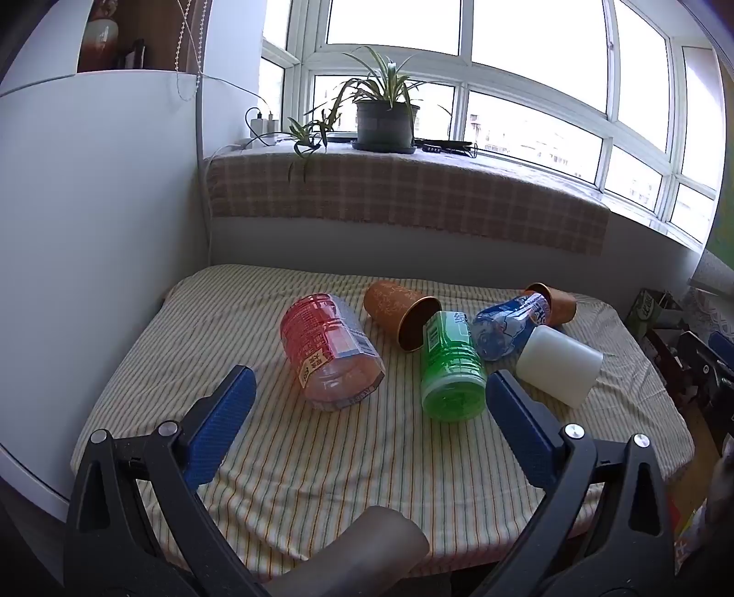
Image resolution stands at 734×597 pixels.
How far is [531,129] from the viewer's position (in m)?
1.031

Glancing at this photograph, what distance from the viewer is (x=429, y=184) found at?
0.492 m

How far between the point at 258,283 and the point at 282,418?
10.17 inches

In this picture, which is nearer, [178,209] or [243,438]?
[243,438]

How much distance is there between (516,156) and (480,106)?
0.300m

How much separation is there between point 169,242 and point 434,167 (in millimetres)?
517

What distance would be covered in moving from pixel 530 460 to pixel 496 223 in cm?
53.5

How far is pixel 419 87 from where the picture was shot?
993 millimetres

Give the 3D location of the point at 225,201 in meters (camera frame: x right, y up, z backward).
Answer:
(-0.299, 0.189, -0.521)

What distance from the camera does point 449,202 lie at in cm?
50.6

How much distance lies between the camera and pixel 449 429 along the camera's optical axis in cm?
24.7

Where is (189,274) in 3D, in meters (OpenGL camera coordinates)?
(-0.379, 0.035, -0.513)

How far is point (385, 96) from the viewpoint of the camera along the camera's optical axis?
19.34 inches

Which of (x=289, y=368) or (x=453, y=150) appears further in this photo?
(x=453, y=150)

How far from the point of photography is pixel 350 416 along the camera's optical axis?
0.842 feet

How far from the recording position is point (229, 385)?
0.089 m

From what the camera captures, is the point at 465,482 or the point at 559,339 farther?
the point at 559,339
